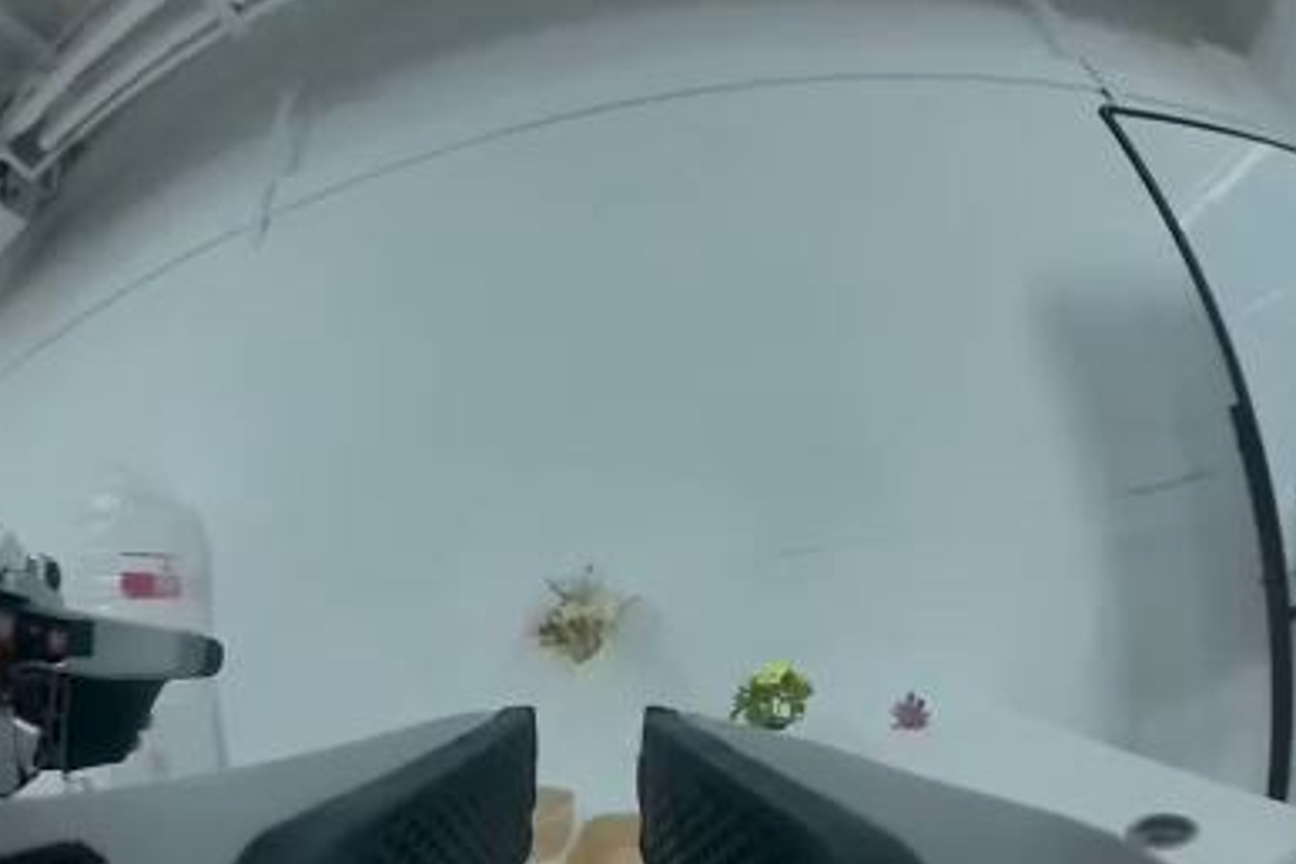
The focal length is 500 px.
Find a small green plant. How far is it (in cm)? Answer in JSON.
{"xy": [775, 698], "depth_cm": 64.2}
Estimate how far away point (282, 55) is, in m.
1.593
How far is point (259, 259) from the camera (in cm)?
125.6
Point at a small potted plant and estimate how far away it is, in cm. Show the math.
Pixel: (581, 614)
Edges: (559, 652), (598, 574)
Size in the image = √((598 - 559)² + (652 - 574)²) = 87 px
Physical size ≈ 13.4 cm
Depth = focal length · physical size / size in the image = 500 · 13.4 / 87 = 77.0 cm
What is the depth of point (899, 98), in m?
1.019
